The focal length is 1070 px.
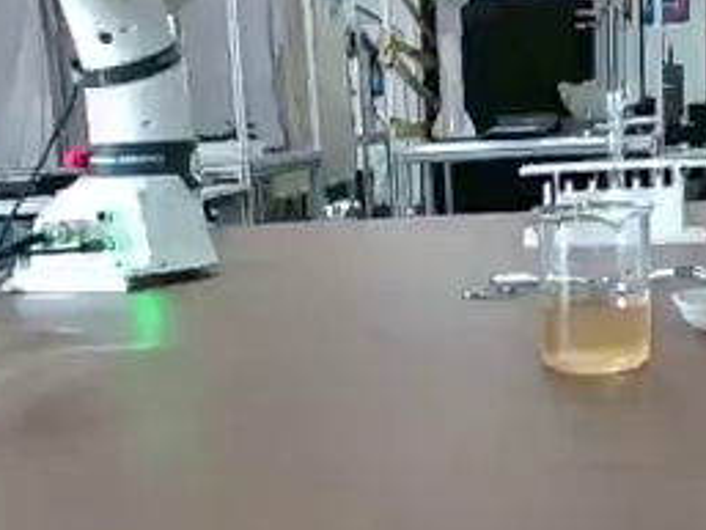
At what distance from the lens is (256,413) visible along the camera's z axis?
2.019 ft

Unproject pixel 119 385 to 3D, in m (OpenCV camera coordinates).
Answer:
(-0.152, 0.080, 0.711)

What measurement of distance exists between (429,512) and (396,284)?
0.654 m

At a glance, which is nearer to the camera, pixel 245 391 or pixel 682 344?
pixel 245 391

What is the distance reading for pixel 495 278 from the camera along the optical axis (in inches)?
40.51

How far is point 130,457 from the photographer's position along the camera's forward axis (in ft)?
1.791

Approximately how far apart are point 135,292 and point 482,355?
51.9cm

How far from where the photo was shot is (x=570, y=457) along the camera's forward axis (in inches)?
19.41

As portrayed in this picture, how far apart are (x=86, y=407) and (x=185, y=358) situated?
129 millimetres

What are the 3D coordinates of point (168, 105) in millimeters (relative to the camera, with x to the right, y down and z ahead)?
(-194, -168, 1175)

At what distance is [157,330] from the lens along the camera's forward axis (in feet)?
2.954

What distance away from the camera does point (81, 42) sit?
1.162 metres

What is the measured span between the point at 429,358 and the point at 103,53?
59.1cm

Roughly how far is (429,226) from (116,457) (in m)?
1.142

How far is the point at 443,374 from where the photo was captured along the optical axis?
2.222ft

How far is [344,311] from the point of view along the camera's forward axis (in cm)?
93.7

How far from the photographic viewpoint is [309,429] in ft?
1.885

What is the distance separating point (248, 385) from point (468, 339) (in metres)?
0.180

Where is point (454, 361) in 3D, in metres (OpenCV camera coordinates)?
(0.069, 0.065, 0.712)
